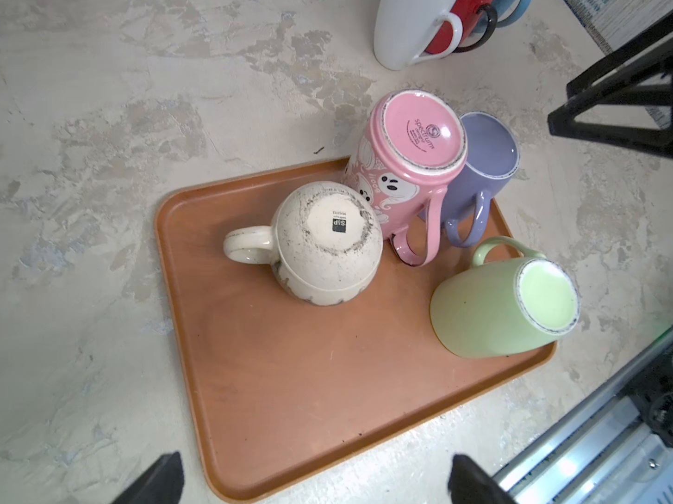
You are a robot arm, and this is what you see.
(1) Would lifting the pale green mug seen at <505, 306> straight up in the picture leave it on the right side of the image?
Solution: Yes
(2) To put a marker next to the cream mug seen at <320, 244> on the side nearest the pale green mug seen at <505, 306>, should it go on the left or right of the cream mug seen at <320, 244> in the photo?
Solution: Right
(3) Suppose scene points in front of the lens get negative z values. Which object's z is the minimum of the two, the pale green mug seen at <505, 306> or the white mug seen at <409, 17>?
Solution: The white mug
